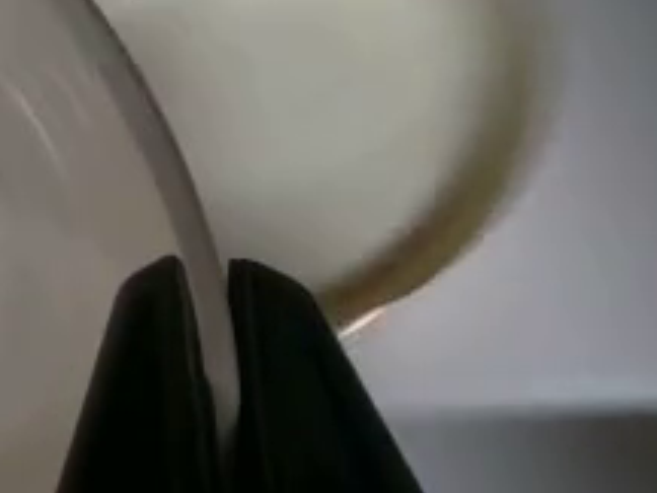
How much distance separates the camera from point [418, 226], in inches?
10 inches
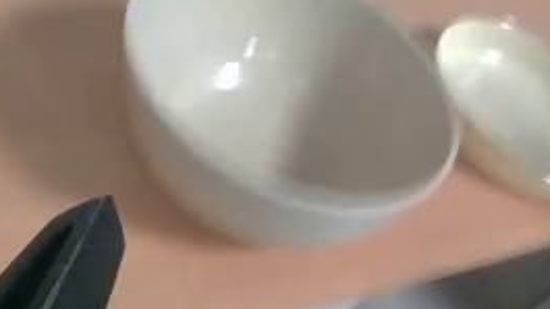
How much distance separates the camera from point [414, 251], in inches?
12 inches
